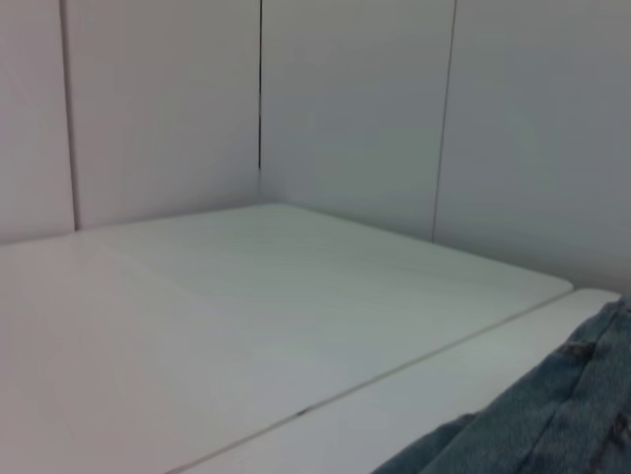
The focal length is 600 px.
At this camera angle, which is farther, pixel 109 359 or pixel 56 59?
pixel 56 59

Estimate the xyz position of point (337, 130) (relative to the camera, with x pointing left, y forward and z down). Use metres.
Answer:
(-0.049, 1.018, -0.185)

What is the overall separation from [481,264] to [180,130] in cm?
52.1

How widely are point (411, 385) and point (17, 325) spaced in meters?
0.361

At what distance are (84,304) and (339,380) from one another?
28.9 centimetres

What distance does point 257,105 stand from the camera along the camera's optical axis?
43.51 inches

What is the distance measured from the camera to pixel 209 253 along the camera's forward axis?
0.808 meters

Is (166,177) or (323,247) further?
(166,177)

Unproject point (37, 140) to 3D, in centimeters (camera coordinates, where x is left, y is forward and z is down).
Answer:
(36.6, 82.0, -13.4)

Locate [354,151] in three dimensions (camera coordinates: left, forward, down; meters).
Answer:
(-0.076, 1.004, -0.148)

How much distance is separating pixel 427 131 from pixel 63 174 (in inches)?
20.87

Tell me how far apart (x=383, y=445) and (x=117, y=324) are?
292 millimetres

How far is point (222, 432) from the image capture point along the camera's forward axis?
406mm

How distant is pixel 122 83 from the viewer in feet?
2.931

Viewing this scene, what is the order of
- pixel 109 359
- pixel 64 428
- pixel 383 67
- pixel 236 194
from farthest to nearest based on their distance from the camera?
pixel 236 194
pixel 383 67
pixel 109 359
pixel 64 428

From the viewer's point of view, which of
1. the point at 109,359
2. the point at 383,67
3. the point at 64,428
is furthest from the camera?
the point at 383,67

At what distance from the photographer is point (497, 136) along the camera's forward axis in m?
0.826

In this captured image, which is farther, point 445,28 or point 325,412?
point 445,28

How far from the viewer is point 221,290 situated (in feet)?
2.196

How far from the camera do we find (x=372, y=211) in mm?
1000

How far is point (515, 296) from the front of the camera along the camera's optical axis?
27.26 inches

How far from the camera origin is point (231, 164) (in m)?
1.082

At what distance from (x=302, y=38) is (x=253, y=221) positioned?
325 millimetres
